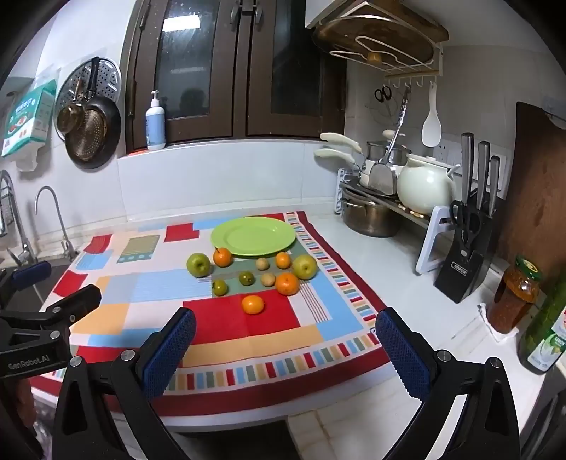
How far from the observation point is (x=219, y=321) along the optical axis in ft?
1.052

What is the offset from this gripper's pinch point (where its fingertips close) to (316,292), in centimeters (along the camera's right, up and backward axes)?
(5.5, -5.6, -26.6)

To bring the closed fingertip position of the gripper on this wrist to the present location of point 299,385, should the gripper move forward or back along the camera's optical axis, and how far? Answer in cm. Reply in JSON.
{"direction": "forward", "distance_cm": 10.2}

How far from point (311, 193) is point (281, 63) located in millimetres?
479

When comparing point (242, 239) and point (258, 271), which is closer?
point (258, 271)

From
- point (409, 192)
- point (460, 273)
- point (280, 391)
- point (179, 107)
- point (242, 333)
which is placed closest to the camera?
point (280, 391)

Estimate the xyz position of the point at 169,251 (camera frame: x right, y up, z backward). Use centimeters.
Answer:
(-29.8, -2.0, -50.2)

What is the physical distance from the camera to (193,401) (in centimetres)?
19.5

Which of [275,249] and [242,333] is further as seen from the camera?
[275,249]

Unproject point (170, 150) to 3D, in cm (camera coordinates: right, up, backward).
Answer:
(-33.4, 26.8, -52.6)

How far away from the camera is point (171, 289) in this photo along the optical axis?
1.235ft

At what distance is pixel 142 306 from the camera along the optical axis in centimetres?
32.4

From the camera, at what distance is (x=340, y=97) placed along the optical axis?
2.134 ft

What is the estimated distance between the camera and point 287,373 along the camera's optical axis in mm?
247

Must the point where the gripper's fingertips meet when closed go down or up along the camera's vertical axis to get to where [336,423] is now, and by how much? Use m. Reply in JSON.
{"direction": "down", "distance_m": 0.169}

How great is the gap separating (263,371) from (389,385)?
6.70 inches

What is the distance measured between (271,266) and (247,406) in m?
0.300

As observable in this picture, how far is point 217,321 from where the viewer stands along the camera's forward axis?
321mm

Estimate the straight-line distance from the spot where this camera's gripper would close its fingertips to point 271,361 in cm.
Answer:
18.3

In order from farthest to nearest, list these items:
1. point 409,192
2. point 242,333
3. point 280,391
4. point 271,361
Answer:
point 409,192 → point 242,333 → point 271,361 → point 280,391

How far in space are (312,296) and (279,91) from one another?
0.639 metres

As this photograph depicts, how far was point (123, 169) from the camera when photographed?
0.494 meters

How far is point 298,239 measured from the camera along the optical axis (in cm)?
58.0

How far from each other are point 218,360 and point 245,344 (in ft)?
0.151

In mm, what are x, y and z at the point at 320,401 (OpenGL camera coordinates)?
(41, -190, -210)

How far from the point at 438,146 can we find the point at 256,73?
612mm

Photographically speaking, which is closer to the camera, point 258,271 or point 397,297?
point 397,297
